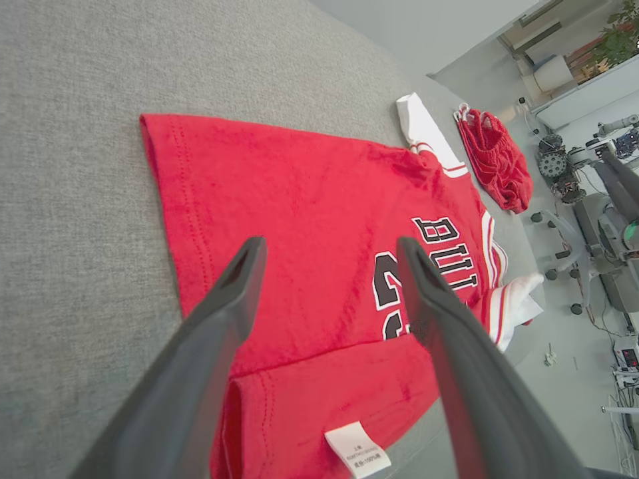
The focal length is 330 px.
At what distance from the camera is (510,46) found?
11.614 feet

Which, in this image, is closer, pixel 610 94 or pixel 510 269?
pixel 510 269

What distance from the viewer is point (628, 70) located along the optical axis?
247.1 centimetres

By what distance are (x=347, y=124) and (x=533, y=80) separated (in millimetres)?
4208

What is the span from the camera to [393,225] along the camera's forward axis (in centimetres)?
27.3

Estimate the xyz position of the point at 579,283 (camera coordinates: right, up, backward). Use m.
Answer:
(1.647, -0.277, -2.011)

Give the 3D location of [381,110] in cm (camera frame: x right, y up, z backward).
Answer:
(6.5, 13.8, -33.8)

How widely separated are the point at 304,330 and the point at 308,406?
0.133ft

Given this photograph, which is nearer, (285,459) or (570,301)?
(285,459)

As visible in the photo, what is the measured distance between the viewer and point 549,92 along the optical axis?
3327 millimetres

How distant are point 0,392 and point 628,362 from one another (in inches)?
125.53

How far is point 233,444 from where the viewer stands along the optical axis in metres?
0.144

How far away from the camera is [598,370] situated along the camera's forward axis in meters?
1.913

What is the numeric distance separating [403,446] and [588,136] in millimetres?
3632

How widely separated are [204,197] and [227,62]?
4.17 inches

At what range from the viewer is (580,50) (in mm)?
3356

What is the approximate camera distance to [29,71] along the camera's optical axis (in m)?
0.135

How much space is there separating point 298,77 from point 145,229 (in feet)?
0.592

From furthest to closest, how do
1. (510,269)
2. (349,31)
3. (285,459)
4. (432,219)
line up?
(510,269)
(349,31)
(432,219)
(285,459)

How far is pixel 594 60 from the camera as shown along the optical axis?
3247 mm

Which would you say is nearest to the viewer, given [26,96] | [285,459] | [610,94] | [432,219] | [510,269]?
[26,96]

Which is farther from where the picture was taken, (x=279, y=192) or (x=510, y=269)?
(x=510, y=269)

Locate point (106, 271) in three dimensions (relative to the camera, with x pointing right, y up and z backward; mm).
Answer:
(-91, -13, -137)
